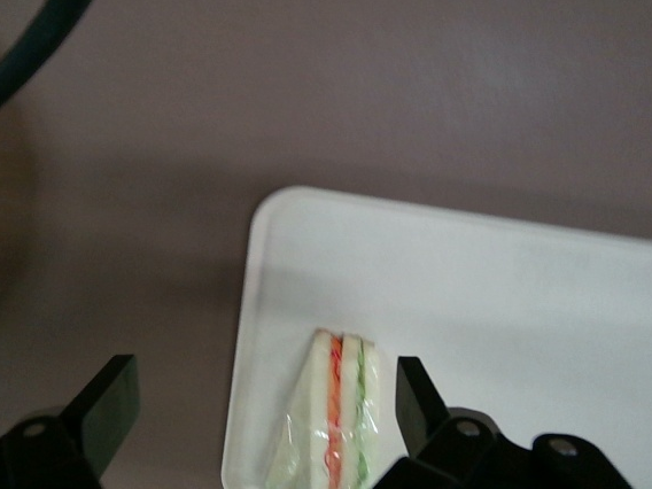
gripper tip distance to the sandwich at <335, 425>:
15.6 cm.
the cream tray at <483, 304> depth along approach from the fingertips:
14.9 cm.
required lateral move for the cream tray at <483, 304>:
Right.
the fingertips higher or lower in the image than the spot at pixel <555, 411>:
Higher.
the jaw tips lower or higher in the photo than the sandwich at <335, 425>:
Higher.
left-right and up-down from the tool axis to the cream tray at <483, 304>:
Right: 14.2 cm, down: 3.4 cm.
